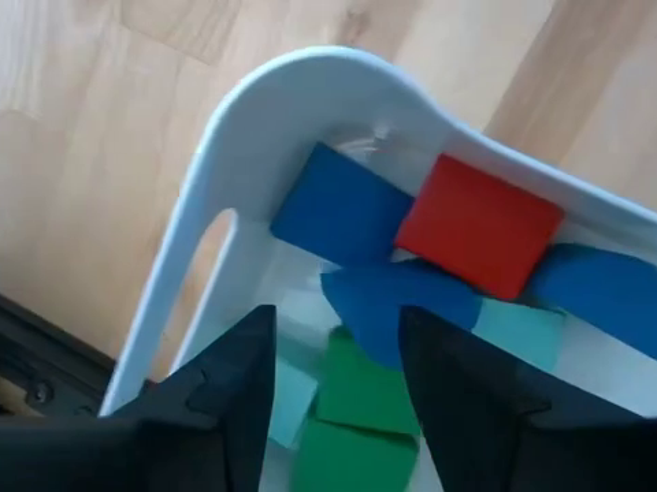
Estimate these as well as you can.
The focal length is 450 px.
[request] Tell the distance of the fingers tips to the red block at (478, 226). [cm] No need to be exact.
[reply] 5 cm
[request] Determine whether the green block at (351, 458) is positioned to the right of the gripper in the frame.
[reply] Yes
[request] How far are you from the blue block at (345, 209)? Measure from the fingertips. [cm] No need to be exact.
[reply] 4 cm
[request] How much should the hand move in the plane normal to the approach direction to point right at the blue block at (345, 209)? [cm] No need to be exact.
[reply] Right 1 cm / up 2 cm
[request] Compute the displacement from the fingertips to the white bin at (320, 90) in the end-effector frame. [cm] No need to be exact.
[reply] Left 0 cm / up 6 cm / forward 0 cm
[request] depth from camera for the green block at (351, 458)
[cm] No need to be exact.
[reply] 15 cm
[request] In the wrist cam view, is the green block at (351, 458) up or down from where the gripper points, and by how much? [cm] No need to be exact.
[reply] Down 7 cm
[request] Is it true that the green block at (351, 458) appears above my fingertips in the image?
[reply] No
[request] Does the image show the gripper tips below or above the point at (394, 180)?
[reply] Below
